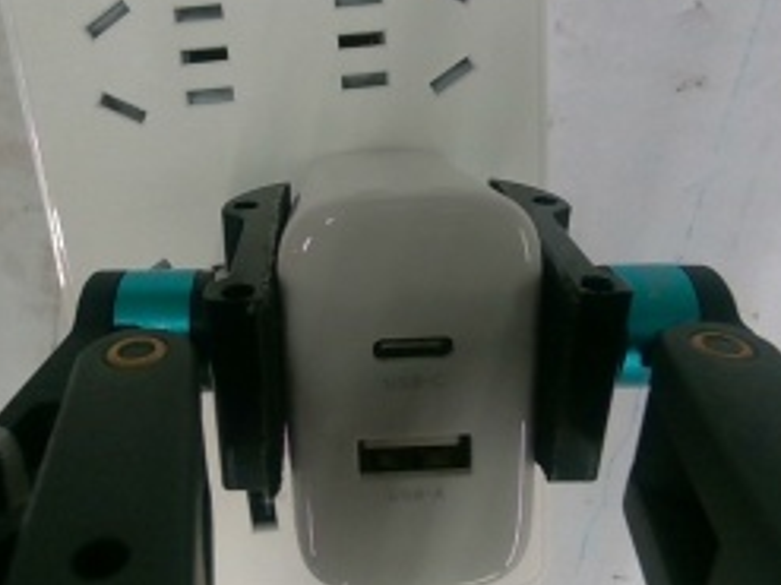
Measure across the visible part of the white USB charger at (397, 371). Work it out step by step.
Physical span ~ 3.1 cm
Endpoints: (289, 371), (532, 371)
Span in the image = 532 - 289 = 243 px
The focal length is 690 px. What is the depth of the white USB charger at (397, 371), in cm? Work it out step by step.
Distance from the camera = focal length * physical span / span in the image = 690 * 3.1 / 243 = 8.8 cm
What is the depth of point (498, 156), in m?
0.117
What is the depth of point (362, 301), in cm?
8.4
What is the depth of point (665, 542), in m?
0.073
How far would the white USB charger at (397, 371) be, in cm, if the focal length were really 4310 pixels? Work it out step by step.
Distance from the camera = focal length * physical span / span in the image = 4310 * 3.1 / 243 = 55.0 cm
